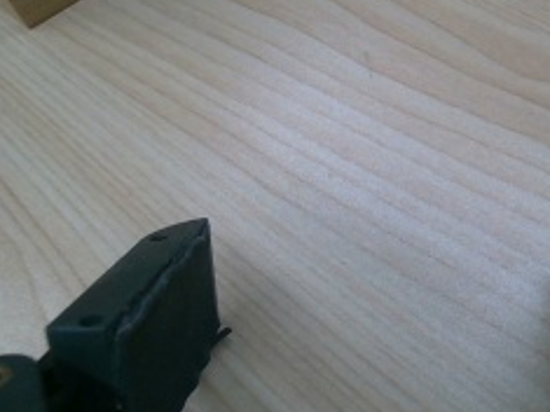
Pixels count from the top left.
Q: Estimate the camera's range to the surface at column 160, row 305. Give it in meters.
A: Roughly 0.071 m.
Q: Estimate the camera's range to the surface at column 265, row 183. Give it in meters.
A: Roughly 0.121 m.
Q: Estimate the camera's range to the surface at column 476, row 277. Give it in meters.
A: Roughly 0.102 m.
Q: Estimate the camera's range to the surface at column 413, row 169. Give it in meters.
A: Roughly 0.117 m.
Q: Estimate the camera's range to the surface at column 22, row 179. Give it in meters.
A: Roughly 0.131 m.
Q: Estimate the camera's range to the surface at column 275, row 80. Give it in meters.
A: Roughly 0.136 m.
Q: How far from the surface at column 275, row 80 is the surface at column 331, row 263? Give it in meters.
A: It's about 0.054 m.
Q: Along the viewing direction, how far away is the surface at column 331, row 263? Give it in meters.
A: Looks like 0.108 m.
